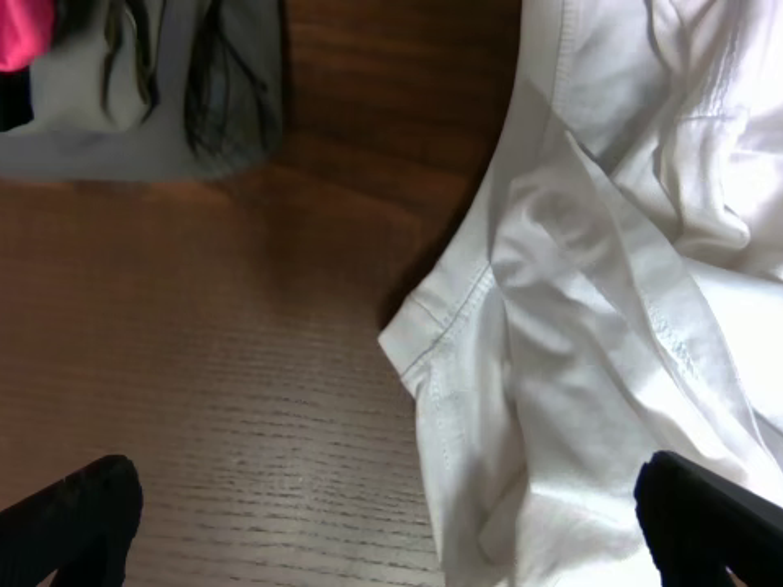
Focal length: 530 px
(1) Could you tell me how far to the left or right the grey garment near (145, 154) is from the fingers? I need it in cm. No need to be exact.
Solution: Close to 8 centimetres to the left.
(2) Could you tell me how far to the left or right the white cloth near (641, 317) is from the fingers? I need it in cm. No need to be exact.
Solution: Close to 8 centimetres to the right.
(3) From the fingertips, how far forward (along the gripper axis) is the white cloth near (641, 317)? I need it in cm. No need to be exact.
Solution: About 7 centimetres along the axis.
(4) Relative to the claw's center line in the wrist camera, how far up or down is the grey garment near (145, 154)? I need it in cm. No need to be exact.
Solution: The grey garment near (145, 154) is 4 centimetres up.
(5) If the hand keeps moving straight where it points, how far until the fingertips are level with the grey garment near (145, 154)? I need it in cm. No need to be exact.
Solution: Estimated 10 centimetres.
